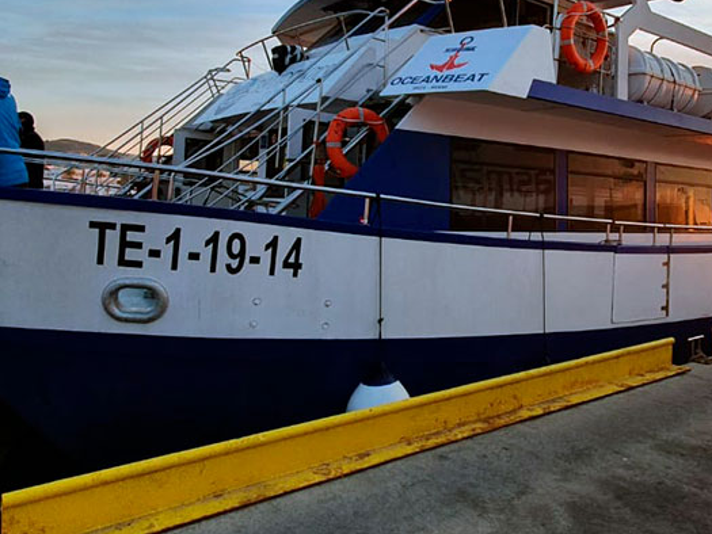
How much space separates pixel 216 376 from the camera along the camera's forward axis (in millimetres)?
4915

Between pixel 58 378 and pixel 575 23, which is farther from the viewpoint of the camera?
pixel 575 23

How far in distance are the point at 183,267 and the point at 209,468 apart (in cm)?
134

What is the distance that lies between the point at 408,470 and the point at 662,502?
1473 millimetres

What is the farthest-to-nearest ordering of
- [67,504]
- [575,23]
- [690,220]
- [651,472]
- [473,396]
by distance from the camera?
[690,220] > [575,23] > [473,396] > [651,472] > [67,504]

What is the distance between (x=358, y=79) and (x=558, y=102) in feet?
7.09

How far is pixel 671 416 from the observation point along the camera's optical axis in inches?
207

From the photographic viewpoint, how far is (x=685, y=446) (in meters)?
4.64

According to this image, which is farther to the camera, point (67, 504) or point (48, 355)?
point (48, 355)

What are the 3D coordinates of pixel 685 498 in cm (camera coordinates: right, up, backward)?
(189, -132, -385)

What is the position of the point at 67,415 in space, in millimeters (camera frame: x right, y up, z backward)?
(-1744, -904, -4697)

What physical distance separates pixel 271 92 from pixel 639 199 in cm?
480

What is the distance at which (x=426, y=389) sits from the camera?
6005 millimetres

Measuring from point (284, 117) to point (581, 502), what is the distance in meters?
5.04

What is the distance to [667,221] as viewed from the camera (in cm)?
911

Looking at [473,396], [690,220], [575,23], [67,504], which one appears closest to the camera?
[67,504]

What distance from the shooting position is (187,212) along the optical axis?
458cm

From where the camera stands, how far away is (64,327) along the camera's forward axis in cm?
450

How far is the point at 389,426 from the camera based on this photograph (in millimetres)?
4658

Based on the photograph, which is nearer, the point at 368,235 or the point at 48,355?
the point at 48,355

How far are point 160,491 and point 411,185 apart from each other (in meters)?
3.70

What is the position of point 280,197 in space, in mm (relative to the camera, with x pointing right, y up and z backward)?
(-670, 667, -6692)

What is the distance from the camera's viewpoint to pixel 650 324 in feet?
25.4
